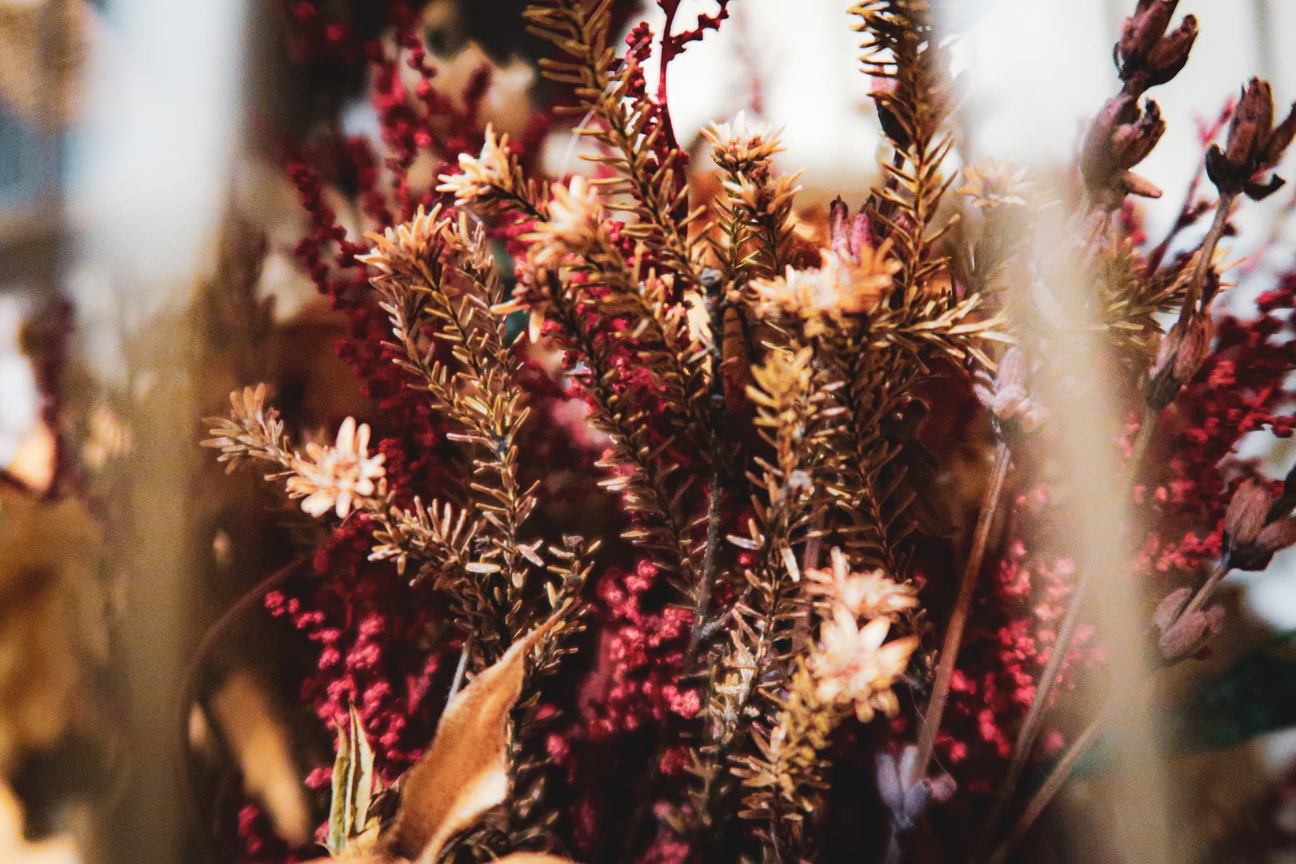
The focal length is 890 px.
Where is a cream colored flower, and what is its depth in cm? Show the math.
Position in the image: (829, 287)
Edges: (760, 304), (898, 270)
Apparent size = sqrt((898 - 760)^2 + (304 - 270)^2) = 142 px
True size: about 1.2 cm
Depth = focal length * true size / apparent size = 890 * 1.2 / 142 = 7.5 cm
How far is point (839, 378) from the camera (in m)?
0.083
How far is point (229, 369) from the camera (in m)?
0.120
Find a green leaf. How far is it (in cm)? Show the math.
Position in the image: (350, 786)
Edges: (340, 856), (354, 706)
Apparent size = sqrt((354 - 340)^2 + (856 - 706)^2) = 151 px
True size: about 1.6 cm
Depth = focal length * true size / apparent size = 890 * 1.6 / 151 = 9.4 cm
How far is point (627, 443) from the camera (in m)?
0.089
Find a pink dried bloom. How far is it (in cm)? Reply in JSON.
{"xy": [336, 472], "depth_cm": 8.6}
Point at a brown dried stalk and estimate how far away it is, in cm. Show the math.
Position in the image: (962, 611)
Edges: (915, 780), (1004, 443)
Apparent size = sqrt((1004 - 915)^2 + (780 - 443)^2) = 349 px
True size: about 3.8 cm
Depth = focal length * true size / apparent size = 890 * 3.8 / 349 = 9.7 cm
